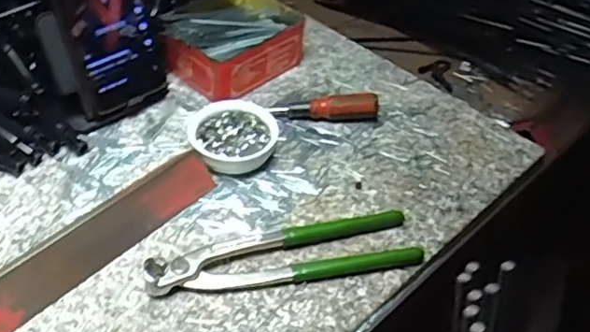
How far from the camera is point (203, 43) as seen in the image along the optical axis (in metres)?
0.559

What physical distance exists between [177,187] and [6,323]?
157mm

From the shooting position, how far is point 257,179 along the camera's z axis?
490 mm

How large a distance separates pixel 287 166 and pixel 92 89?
7.08 inches

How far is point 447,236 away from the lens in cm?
46.9

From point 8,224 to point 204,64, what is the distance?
0.727 feet

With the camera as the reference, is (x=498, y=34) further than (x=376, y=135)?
Yes

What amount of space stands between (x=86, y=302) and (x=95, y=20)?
0.779 feet

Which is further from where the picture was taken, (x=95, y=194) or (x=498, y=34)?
(x=498, y=34)

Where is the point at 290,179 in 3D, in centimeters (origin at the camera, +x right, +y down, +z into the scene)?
(-0.4, 1.1, 49.8)

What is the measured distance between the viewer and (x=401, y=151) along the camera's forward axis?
21.01 inches

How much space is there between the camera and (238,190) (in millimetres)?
483

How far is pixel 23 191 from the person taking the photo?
1.513ft

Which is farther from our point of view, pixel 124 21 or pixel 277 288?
pixel 124 21

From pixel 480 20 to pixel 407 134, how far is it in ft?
0.707

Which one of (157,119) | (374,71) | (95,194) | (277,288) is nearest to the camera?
(277,288)

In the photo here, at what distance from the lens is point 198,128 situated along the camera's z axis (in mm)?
508

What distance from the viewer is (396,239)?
46.2cm

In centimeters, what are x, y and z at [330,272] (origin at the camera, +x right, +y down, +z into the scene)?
(2.5, 7.6, 42.6)

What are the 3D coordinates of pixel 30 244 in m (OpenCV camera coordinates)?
(-0.197, 0.058, 0.425)

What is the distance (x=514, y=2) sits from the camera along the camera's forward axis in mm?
687

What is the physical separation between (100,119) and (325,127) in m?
0.203

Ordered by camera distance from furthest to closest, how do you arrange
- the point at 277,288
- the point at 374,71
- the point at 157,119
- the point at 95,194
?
the point at 374,71 > the point at 157,119 > the point at 95,194 > the point at 277,288
